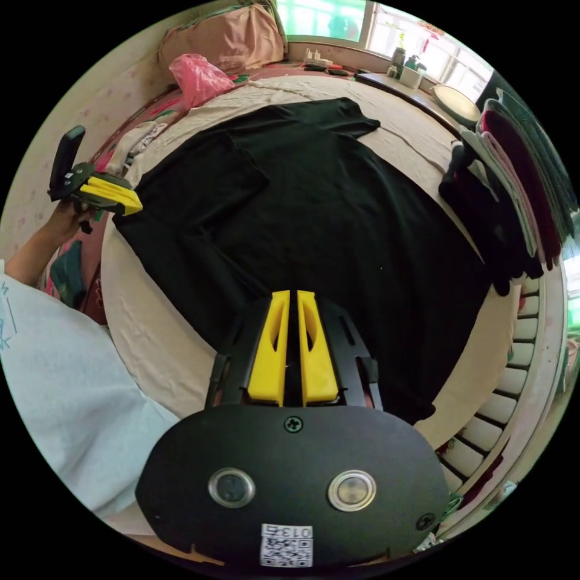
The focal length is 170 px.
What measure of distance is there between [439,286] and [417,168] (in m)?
0.26

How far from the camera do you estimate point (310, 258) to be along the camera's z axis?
21.1 cm

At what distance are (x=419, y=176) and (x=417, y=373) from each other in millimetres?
371

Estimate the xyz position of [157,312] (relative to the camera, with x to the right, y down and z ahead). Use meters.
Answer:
(-0.203, 0.025, 0.210)

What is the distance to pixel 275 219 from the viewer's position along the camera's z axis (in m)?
0.22

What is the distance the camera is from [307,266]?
8.25 inches

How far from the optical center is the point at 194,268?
20.7cm

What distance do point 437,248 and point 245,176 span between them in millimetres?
337

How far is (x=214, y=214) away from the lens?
0.22 metres

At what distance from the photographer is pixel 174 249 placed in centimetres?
21.0

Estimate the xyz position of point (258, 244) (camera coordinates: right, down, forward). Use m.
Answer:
(-0.044, -0.068, 0.215)

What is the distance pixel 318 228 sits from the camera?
215 mm

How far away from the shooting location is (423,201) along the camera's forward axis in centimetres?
22.1

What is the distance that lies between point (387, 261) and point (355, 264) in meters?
0.05

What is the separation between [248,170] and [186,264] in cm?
18.0

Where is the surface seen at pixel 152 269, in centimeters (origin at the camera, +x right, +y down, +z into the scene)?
(-20.9, -4.1, 20.3)

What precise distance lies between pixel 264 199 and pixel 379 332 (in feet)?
0.80

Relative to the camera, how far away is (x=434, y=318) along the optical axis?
19.9cm
